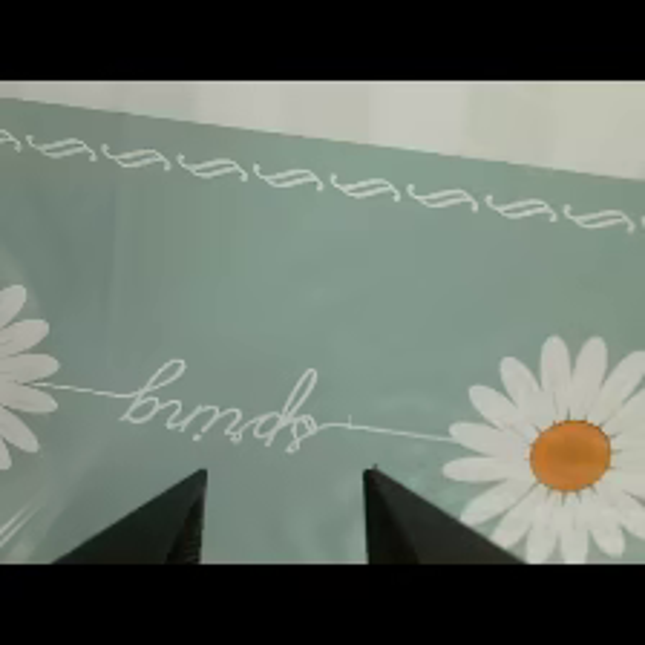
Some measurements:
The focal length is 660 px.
the spot at (476, 162) camera depth ... 0.297 m
depth of the spot at (326, 516) ... 0.343 m
the spot at (537, 122) z-depth ... 0.292 m
sensor-to-spot at (473, 436) distance ... 0.326 m
the spot at (151, 407) observed depth ... 0.336 m
range to the spot at (565, 381) ... 0.317 m
